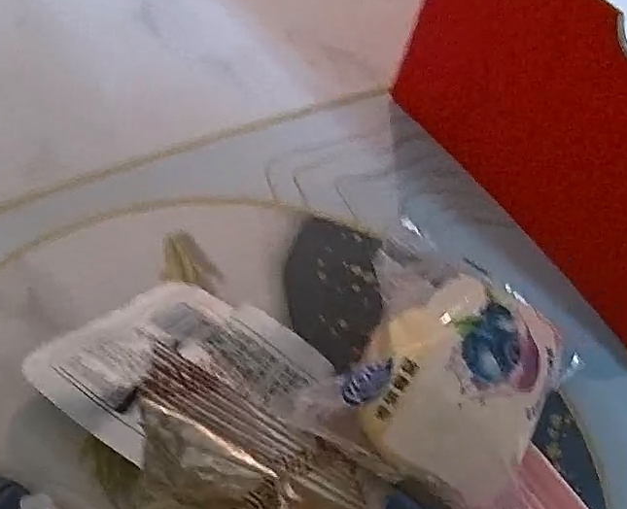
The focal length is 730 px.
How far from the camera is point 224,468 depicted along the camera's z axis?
0.14m

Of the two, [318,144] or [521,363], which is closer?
[521,363]

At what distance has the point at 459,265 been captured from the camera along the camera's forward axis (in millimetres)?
279

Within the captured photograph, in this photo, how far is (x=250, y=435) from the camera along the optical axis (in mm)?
143

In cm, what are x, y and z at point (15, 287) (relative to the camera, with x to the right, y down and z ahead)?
(-10.0, 1.0, 23.1)

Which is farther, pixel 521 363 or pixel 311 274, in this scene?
pixel 311 274

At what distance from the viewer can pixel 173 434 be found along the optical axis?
0.14 m

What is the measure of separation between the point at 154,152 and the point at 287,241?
6.7 centimetres

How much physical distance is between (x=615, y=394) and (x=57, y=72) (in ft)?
0.91

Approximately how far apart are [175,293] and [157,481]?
11.5 centimetres

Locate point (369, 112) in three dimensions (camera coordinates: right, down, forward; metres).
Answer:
(0.028, -0.068, 0.343)

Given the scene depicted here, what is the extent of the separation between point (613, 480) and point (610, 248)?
9.3cm

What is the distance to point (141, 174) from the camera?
0.916 ft

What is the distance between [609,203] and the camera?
0.28 metres

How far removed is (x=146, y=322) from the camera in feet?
0.74

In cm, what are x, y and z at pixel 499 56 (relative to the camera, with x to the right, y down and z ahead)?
(8.0, -8.4, 29.5)

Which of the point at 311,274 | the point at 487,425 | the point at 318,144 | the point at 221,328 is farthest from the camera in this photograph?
the point at 318,144

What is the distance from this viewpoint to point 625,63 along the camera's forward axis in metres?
0.25

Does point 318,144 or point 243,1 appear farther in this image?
point 243,1

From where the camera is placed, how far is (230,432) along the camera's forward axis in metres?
0.14

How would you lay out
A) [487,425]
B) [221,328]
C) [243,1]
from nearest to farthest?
[487,425] < [221,328] < [243,1]

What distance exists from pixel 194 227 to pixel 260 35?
0.14m

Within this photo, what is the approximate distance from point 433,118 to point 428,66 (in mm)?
25
